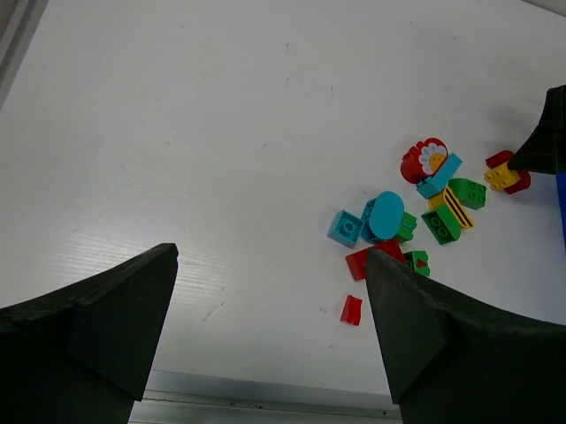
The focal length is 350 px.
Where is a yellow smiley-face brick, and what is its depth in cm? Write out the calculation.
Position in the image: (500, 178)
Opposite edges: (497, 167), (507, 187)
Size in the image = sqrt((507 - 497)^2 + (187 - 167)^2) = 22 px
Actual size ≈ 3.1 cm
Distance from the camera = focal length * actual size / size in the image = 350 * 3.1 / 22 = 49.3 cm
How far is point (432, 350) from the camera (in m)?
0.08
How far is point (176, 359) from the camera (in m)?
0.35
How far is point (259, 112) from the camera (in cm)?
44.4
